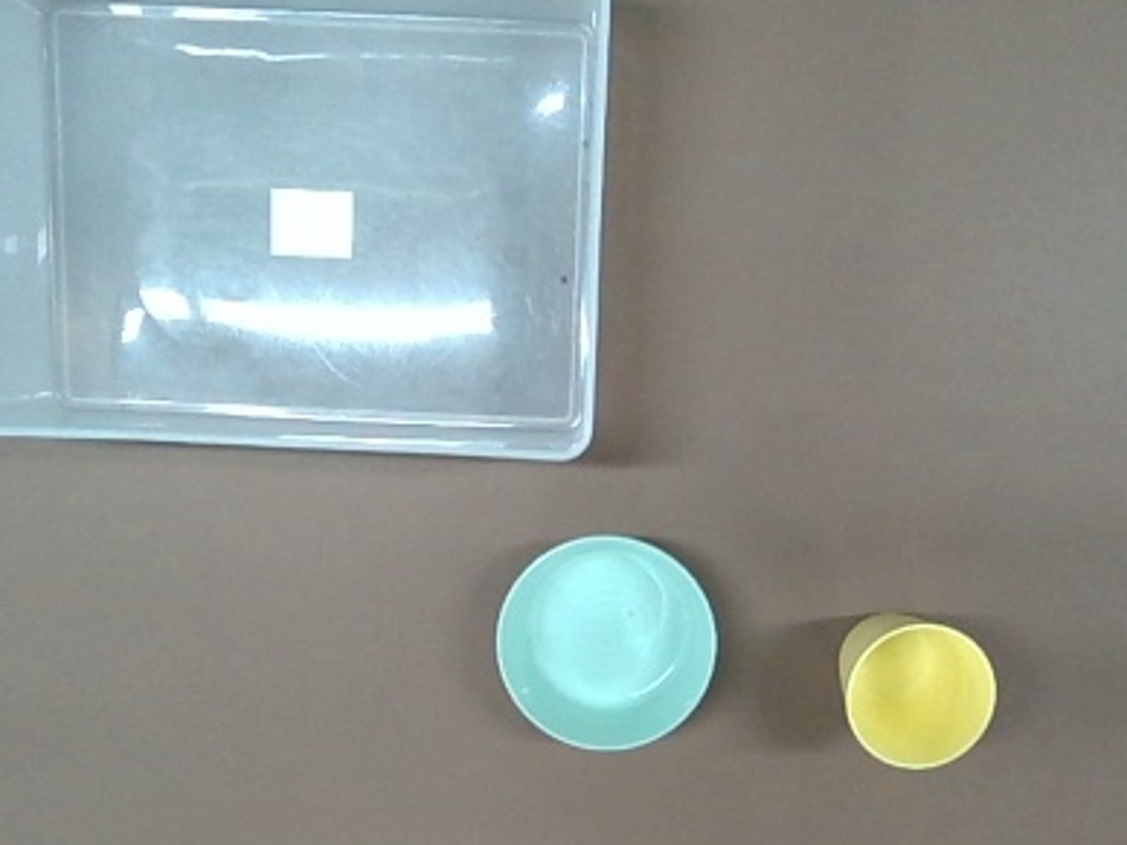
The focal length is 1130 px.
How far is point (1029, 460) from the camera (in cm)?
64.1
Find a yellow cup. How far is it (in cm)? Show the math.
Position in the image: (913, 675)
Edges: (843, 691), (994, 691)
Apparent size = 994 - 843 = 151 px
True size ≈ 7.8 cm
Distance = focal length × true size / apparent size = 1130 × 7.8 / 151 = 58.4 cm
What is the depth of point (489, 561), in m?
0.651
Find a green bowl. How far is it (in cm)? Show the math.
Position in the image: (602, 625)
Edges: (498, 644), (715, 644)
Apparent size = 715 - 498 = 217 px
True size ≈ 12.3 cm
Distance = focal length × true size / apparent size = 1130 × 12.3 / 217 = 64.1 cm
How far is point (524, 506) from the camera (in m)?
0.645
